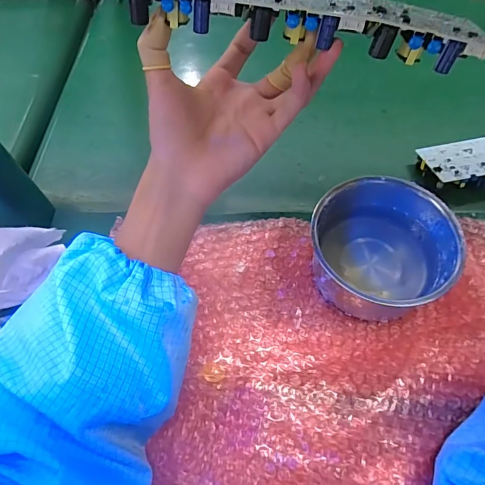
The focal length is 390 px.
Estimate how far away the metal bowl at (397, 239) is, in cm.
36.2
